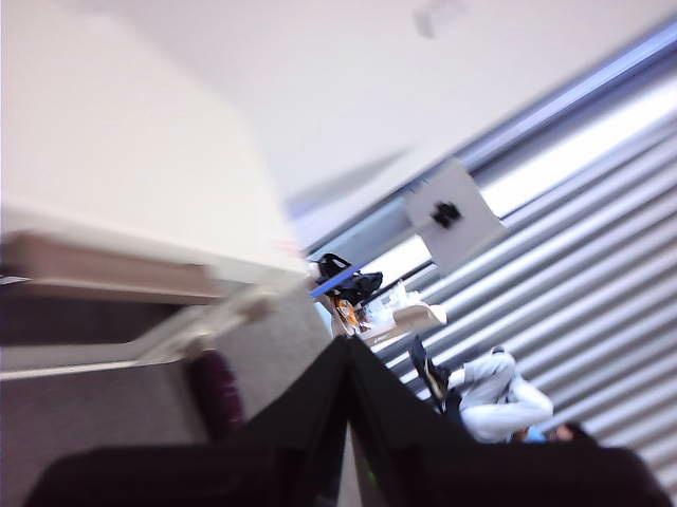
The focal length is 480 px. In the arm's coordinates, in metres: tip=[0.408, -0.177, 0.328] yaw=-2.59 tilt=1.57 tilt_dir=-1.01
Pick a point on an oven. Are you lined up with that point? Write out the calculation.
Oven: at (116, 169)
Spot straight below the gripper: below the picture
Error right in the picture ≈ -0.100 m
Error up in the picture ≈ 0.188 m
Picture right, in the arm's axes = (cos(yaw), sin(yaw)) = (cos(-2.59), sin(-2.59)) = (-0.852, -0.524)
Picture up, in the arm's axes = (-sin(yaw), cos(yaw)) = (0.524, -0.852)
Move = error right · picture right + error up · picture up = -0.100 · (-0.852, -0.524) + 0.188 · (0.524, -0.852) = (0.184, -0.108) m
Target = tip + move = (0.408, -0.177) + (0.184, -0.108) = (0.592, -0.285) m
Length of the move = √(0.184² + (-0.108)²) = 0.213 m
Lined up (within 0.02 m)? 0.213 ≥ 0.02, so no
